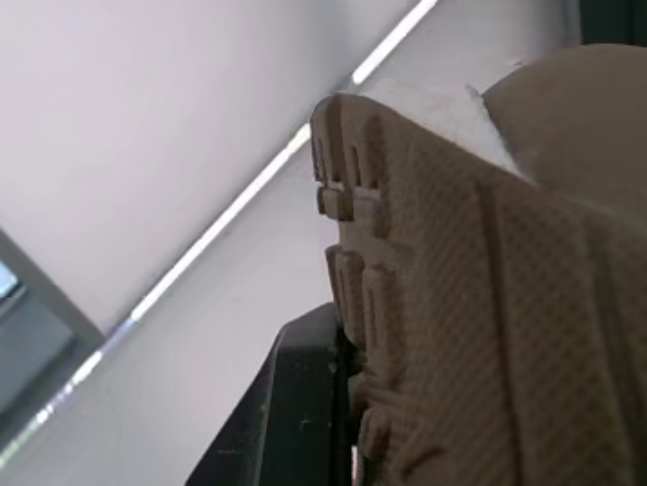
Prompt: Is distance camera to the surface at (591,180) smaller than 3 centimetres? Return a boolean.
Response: false

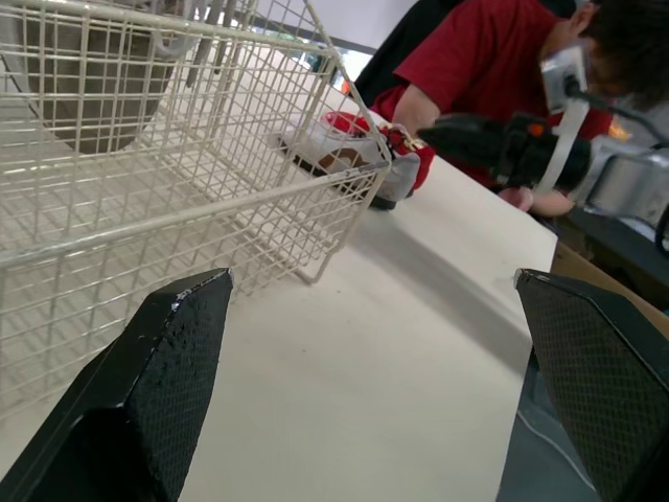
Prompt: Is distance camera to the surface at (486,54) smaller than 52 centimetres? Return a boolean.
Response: false

